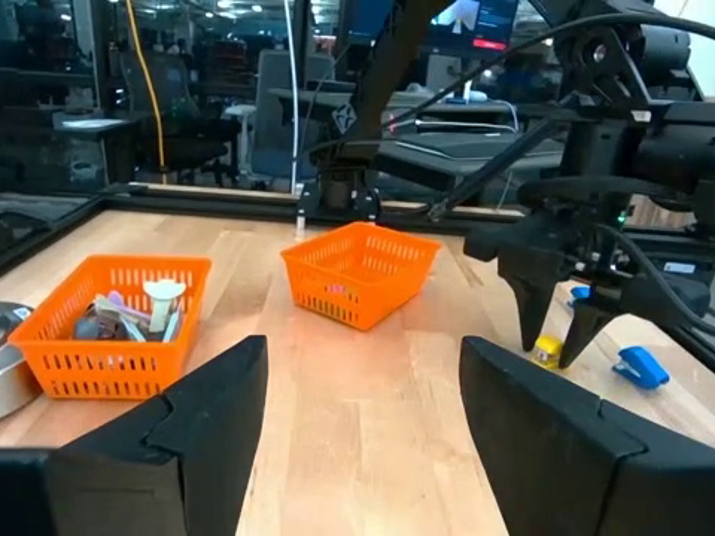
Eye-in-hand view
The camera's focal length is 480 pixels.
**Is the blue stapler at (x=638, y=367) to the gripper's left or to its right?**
right

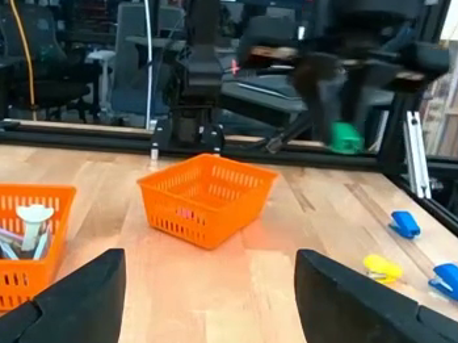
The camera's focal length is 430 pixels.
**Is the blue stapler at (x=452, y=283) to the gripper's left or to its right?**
right

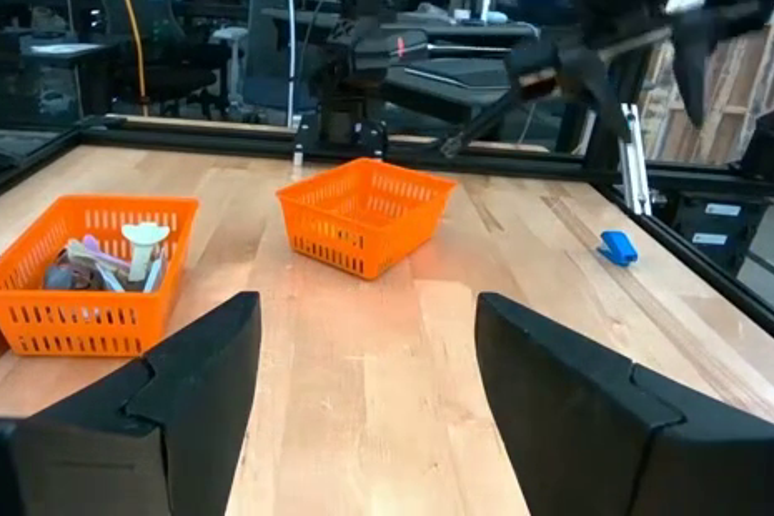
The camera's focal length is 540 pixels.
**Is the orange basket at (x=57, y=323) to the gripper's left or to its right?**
left

